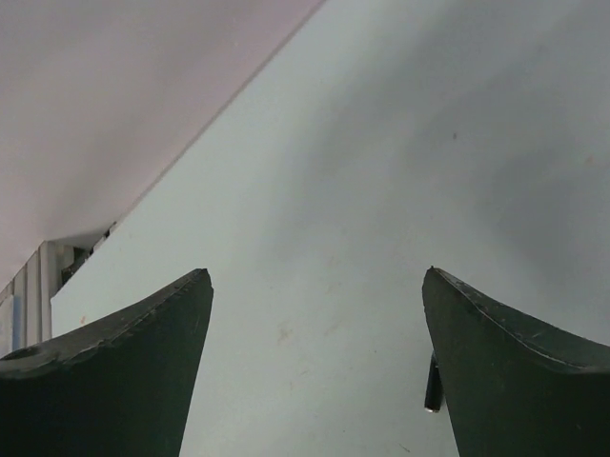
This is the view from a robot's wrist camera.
point column 232, row 92 z-depth ... 15 in
point column 299, row 396 distance from viewpoint ... 8 in
point column 31, row 69 distance from point column 299, row 396 ... 12 in
point column 287, row 327 → point column 296, row 69 length ... 6 in
distance camera to point column 296, row 69 ... 10 in
point column 121, row 306 ↔ point column 246, row 243 distance ... 5 in
which farther point column 246, row 243 vs point column 287, row 327 ... point column 246, row 243
